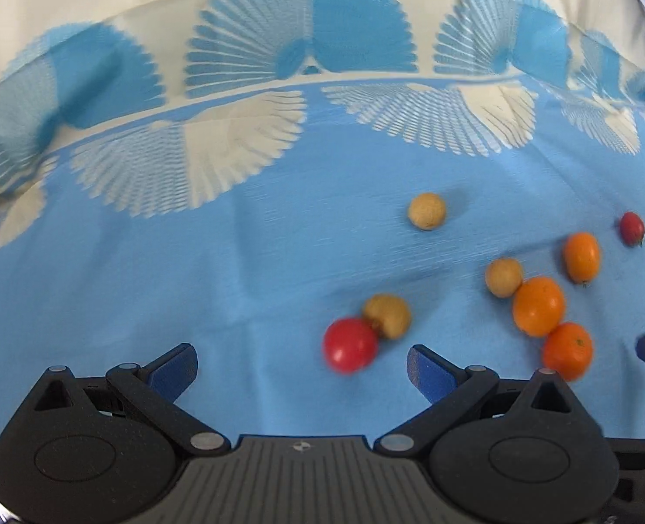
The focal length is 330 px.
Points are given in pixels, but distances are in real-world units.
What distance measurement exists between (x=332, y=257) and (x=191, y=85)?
25.5cm

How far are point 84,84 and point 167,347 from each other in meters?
0.301

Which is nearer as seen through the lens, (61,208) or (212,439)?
(212,439)

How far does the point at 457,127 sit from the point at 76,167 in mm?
396

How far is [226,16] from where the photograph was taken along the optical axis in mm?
254

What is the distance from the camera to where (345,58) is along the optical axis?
1.050ft

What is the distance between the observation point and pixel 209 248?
0.225 metres

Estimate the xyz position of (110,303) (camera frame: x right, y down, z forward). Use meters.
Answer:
(-0.158, 0.030, 0.202)

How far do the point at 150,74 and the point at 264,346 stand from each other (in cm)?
30.6

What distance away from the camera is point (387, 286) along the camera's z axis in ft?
0.676

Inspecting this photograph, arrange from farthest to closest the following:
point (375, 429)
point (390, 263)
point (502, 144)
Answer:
point (502, 144) > point (390, 263) > point (375, 429)

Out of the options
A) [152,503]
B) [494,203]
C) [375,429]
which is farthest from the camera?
[494,203]

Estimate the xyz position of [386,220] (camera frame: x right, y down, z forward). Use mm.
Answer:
(47, -30, 233)

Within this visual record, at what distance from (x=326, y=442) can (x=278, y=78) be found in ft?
1.182

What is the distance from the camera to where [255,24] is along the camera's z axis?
0.269 meters

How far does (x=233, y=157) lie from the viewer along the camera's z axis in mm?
272

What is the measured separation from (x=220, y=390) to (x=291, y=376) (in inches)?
1.72

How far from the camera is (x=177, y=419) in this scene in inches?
2.56

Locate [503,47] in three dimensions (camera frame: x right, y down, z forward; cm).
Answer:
(25.8, -29.9, 32.5)

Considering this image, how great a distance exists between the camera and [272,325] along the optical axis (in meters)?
0.195

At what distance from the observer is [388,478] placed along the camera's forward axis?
0.049 meters

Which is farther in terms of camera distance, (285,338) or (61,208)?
(61,208)
